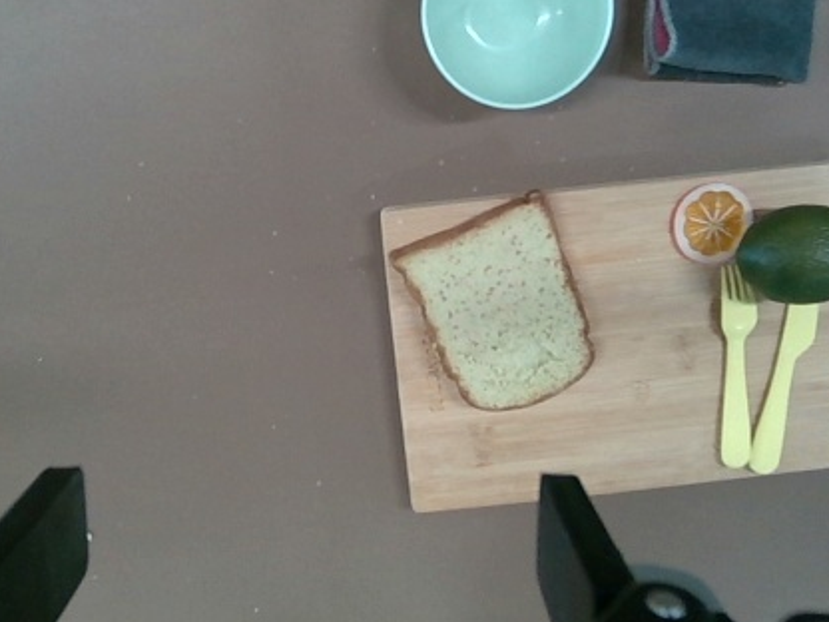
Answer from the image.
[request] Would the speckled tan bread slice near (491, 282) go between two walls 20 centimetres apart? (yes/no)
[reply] Yes.
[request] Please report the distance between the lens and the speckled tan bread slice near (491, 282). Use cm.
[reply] 53.2 centimetres.
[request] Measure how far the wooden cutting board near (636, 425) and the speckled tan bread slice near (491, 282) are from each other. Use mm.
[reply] 170 millimetres.
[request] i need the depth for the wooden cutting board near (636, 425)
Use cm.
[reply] 58.0 centimetres.
